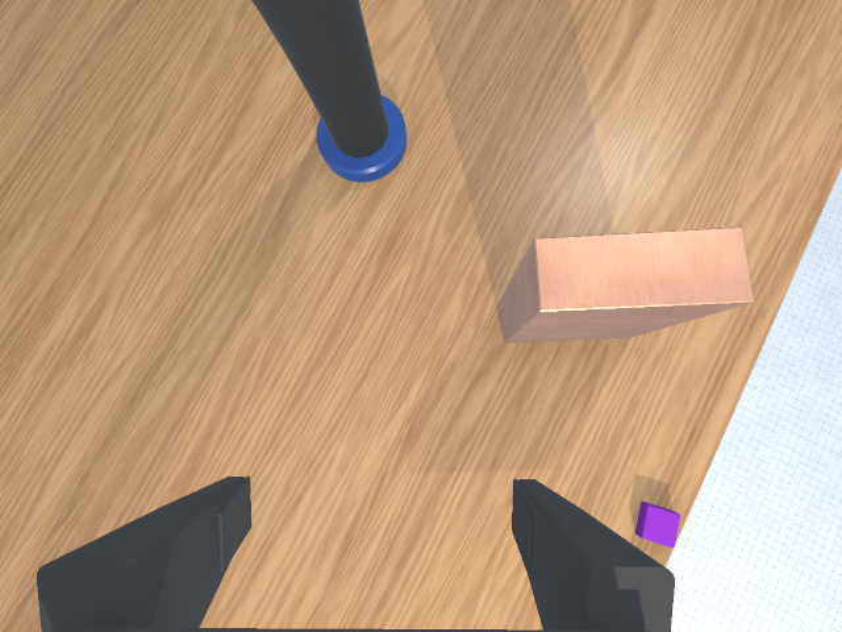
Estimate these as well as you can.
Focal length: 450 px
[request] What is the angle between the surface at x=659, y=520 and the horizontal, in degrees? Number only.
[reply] 0
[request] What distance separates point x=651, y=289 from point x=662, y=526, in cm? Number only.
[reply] 24
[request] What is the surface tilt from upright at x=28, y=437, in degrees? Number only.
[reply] 90
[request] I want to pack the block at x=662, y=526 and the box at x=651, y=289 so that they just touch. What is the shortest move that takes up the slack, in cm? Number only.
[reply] 14
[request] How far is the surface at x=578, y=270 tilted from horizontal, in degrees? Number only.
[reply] 0
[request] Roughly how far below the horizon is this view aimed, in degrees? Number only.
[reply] 80
